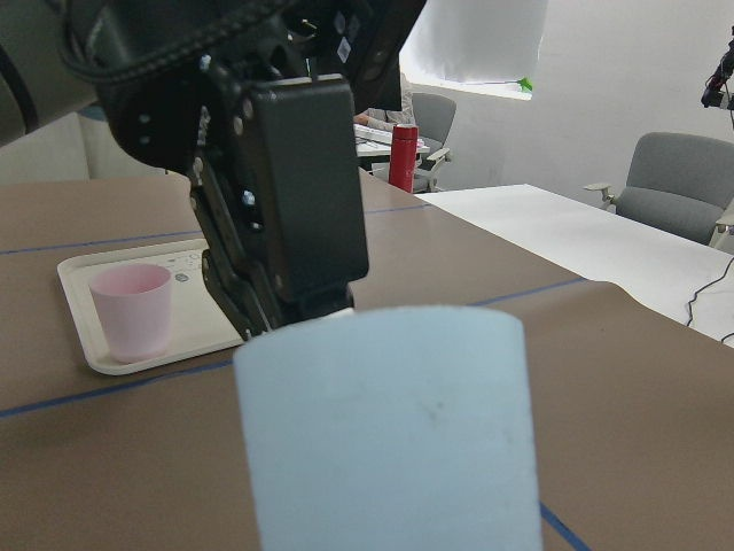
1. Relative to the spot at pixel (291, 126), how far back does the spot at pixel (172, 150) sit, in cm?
by 5.1 centimetres
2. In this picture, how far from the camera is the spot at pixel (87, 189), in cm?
108.3 centimetres.
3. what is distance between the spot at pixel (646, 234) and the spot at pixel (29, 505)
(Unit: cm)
I'd say 141.6 centimetres.
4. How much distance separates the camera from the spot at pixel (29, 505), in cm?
The spot at pixel (29, 505) sits about 37.9 centimetres away.
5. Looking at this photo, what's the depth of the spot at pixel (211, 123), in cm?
About 16.8 centimetres.
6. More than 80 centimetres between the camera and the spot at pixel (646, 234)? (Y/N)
Y
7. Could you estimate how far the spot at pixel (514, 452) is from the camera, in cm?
11.1 centimetres from the camera.
